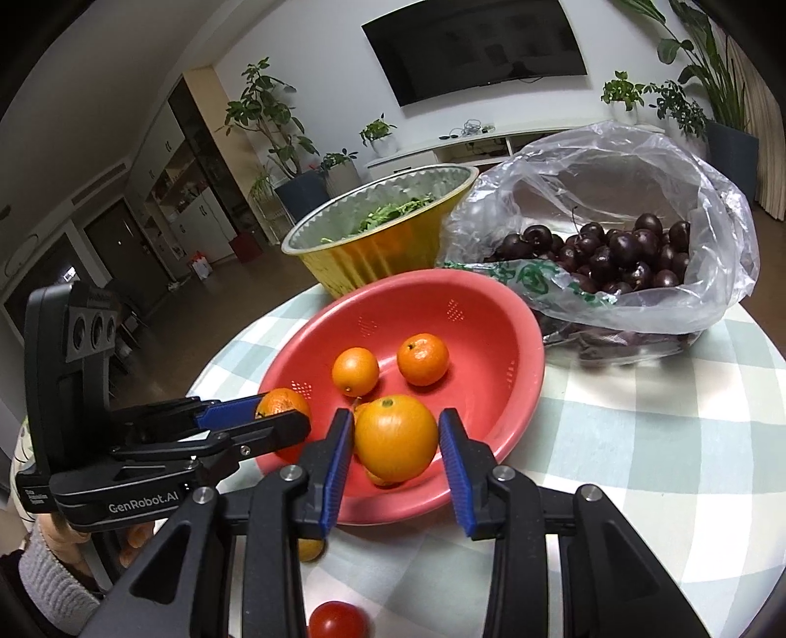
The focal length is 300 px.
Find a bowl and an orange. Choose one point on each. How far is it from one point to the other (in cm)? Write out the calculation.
Bowl: pixel (492, 382), depth: about 19.9 cm
Orange: pixel (421, 357), depth: about 21.5 cm
Gap in the image plane: about 5.1 cm
Depth gap = 21.5 - 19.9 = 1.6 cm
Total distance = sqrt(gap in the image plane^2 + depth gap^2) = sqrt(5.1^2 + 1.6^2) = 5.3 cm
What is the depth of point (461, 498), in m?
0.078
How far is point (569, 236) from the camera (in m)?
0.277
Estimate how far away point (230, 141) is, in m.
2.162
